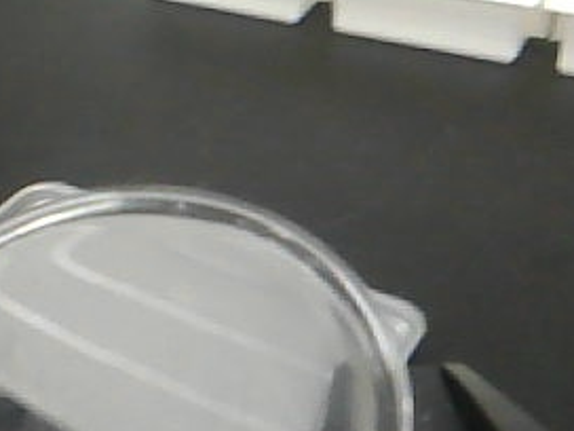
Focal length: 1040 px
### Do you think point (309, 62) or point (205, 417) is closer to the camera?
A) point (309, 62)
B) point (205, 417)
B) point (205, 417)

### Would point (193, 303) be more than 10 in from the camera in this shot?
A) Yes
B) No
B) No

### Estimate how far from the lens point (541, 201) is.
A) 44 in
B) 82 in
C) 13 in
D) 24 in
D) 24 in

